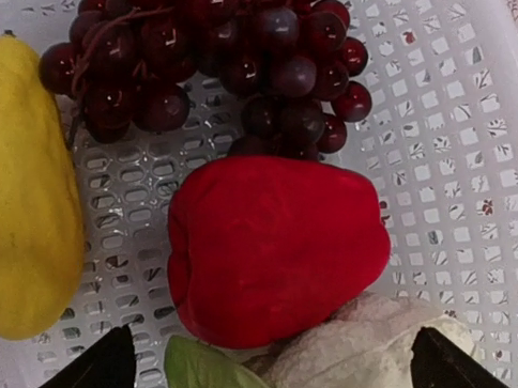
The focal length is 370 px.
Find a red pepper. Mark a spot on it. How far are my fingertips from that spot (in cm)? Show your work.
Where the fingertips would meet: pixel (274, 350), depth ≈ 9.4 cm
Red pepper: pixel (279, 239), depth ≈ 11.3 cm
Forward = object depth - fingertip depth = 11.3 - 9.4 = 1.9 cm
Right of the fingertips ≈ 0.2 cm
Down from the fingertips ≈ -2.9 cm
Distance = √(forward² + right² + down²) = √(1.9² + 0.2² + (-2.9)²) = 3.5 cm
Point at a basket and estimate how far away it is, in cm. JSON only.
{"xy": [453, 149], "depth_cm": 14.6}
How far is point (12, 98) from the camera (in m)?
0.104
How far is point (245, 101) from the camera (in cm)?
18.5
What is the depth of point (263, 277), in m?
0.107
